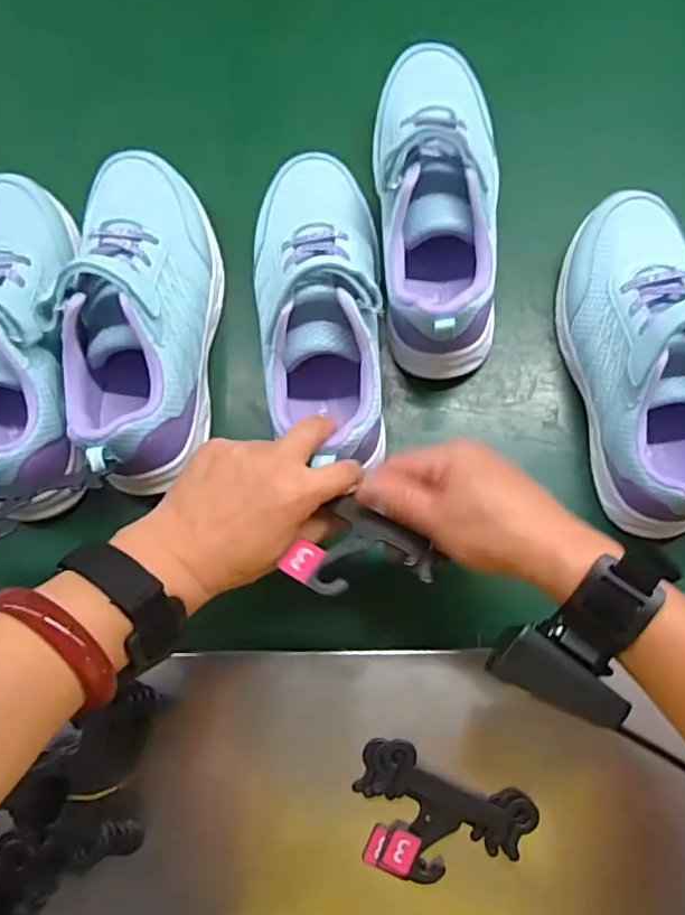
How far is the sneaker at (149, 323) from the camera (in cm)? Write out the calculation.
Opposite edges: (153, 154), (119, 492)
Actual size parallel to the image plane ≈ 23.1 cm
Apparent size = sqrt((153 - 119)^2 + (492 - 154)^2) = 340 px
Focal length ≈ 620 px
Depth = focal length * actual size / apparent size = 620 * 23.1 / 340 = 42.1 cm
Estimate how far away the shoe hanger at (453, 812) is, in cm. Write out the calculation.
Opposite edges: (351, 785), (519, 859)
Actual size parallel to the image plane ≈ 11.6 cm
Apparent size = sqrt((519 - 351)^2 + (859 - 785)^2) = 184 px
Depth = focal length * actual size / apparent size = 620 * 11.6 / 184 = 39.1 cm
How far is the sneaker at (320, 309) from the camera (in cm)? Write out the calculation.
Opposite edges: (312, 152), (320, 462)
Actual size parallel to the image plane ≈ 20.9 cm
Apparent size = sqrt((320 - 312)^2 + (462 - 152)^2) = 310 px
Depth = focal length * actual size / apparent size = 620 * 20.9 / 310 = 41.8 cm
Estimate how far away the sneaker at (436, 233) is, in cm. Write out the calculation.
Opposite edges: (436, 43), (436, 381)
Actual size parallel to the image plane ≈ 23.9 cm
Apparent size = 381 - 43 = 338 px
Depth = focal length * actual size / apparent size = 620 * 23.9 / 338 = 43.8 cm
